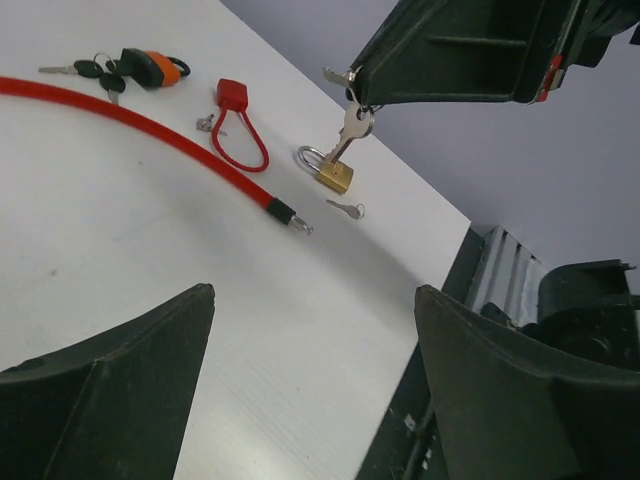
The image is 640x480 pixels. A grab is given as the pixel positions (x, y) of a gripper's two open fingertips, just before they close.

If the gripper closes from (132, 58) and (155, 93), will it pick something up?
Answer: Yes

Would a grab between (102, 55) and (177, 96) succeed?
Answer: Yes

